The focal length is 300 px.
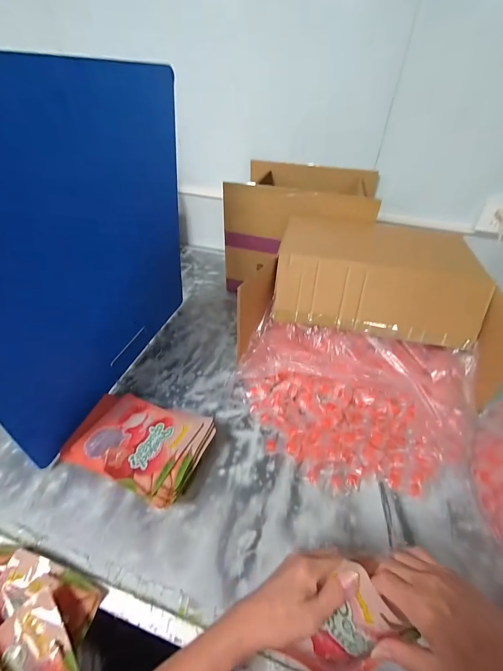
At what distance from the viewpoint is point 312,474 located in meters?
0.584

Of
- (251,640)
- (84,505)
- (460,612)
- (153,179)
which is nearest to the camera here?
(460,612)

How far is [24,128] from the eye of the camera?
45.6 centimetres

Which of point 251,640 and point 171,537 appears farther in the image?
point 171,537

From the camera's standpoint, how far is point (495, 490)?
1.672 ft

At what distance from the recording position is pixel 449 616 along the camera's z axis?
0.239 meters

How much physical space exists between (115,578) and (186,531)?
118mm

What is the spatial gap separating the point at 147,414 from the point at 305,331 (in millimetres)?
400

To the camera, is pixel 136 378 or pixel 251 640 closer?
pixel 251 640

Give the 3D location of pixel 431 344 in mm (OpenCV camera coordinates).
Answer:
(402, 20, 663)

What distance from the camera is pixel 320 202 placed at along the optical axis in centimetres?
80.6

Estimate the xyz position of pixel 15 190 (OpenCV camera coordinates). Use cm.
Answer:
(-36.1, -22.2, 45.4)

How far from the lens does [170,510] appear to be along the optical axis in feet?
1.742

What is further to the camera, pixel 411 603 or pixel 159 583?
pixel 159 583

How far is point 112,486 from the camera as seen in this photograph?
1.838ft

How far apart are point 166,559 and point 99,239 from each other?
1.992 ft

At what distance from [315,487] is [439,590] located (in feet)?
1.080

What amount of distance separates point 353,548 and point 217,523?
24.1cm

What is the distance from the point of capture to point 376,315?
2.228 feet

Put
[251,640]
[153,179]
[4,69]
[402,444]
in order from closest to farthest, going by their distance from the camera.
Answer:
[251,640] < [4,69] < [402,444] < [153,179]

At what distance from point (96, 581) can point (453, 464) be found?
0.679 m

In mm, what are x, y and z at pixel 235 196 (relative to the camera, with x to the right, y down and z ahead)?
(-46, -406, 868)

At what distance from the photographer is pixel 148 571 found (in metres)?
0.466
